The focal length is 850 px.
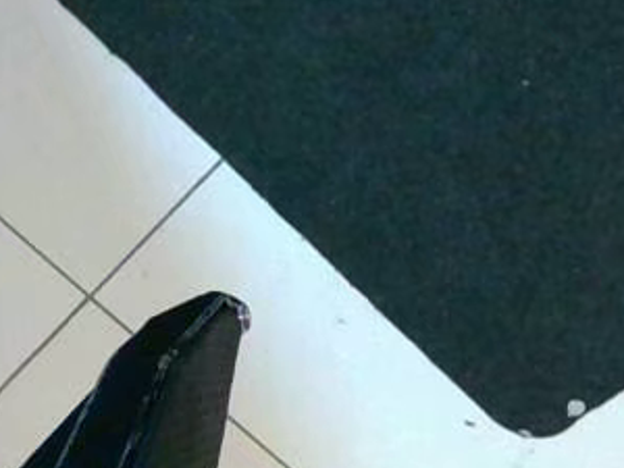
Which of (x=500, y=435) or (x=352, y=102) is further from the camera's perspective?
(x=500, y=435)

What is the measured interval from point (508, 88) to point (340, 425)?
0.350 m

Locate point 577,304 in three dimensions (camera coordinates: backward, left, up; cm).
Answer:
(-66.3, -21.8, -5.8)

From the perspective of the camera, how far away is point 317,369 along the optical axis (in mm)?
748

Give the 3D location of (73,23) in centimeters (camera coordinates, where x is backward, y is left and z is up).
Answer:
(-66.2, 17.9, 16.1)

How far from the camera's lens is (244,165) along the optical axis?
0.679 meters

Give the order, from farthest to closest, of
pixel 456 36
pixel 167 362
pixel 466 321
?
pixel 466 321 > pixel 456 36 > pixel 167 362

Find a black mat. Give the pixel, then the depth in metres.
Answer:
[396,30], 0.605 metres

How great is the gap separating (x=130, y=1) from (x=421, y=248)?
0.292m

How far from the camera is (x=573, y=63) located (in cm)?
58.1

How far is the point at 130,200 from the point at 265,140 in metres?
0.132

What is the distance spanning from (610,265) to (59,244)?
466 mm

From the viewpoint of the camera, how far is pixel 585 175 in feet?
2.014

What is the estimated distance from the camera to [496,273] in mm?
667

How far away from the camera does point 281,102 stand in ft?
2.130

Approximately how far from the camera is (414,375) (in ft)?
2.392

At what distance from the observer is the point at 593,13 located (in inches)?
22.15

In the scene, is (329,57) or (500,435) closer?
(329,57)
